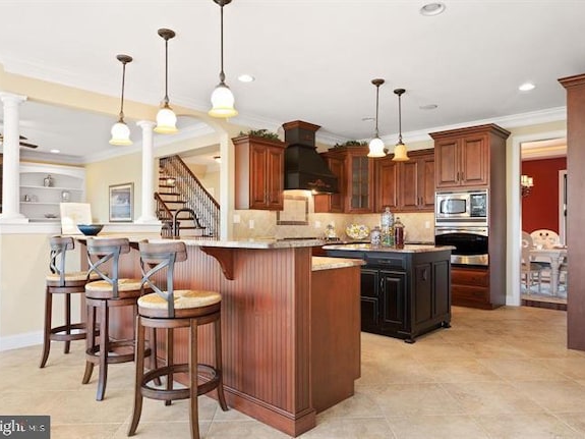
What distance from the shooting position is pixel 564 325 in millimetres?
4608

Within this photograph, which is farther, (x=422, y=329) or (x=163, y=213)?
(x=163, y=213)

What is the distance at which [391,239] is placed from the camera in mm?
4524

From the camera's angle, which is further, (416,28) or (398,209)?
(398,209)

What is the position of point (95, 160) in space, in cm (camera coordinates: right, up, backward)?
(-471, 141, -981)

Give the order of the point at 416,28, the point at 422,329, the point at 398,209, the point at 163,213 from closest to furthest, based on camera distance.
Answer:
1. the point at 416,28
2. the point at 422,329
3. the point at 398,209
4. the point at 163,213

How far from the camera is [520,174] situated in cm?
588

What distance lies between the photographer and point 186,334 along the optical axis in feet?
9.90

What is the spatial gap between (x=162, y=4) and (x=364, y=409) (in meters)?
3.11

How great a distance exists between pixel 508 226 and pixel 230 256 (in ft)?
16.1

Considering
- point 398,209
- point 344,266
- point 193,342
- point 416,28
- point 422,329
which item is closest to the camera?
point 193,342

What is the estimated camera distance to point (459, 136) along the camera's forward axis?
18.9 ft

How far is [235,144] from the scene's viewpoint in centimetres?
587

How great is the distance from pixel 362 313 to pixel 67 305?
2.85 metres

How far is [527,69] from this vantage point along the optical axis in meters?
4.09

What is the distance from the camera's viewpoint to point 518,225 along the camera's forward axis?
5.86m

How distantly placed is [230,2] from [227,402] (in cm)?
273

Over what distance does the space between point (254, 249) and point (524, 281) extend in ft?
23.8

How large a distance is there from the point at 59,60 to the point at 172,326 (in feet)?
10.5

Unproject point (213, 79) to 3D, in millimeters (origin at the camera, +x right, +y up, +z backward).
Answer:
(-871, 1535, -4481)

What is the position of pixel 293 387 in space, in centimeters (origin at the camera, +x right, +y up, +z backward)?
(1, -93, -224)

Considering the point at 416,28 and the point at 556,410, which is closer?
the point at 556,410

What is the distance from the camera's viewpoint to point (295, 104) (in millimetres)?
5419
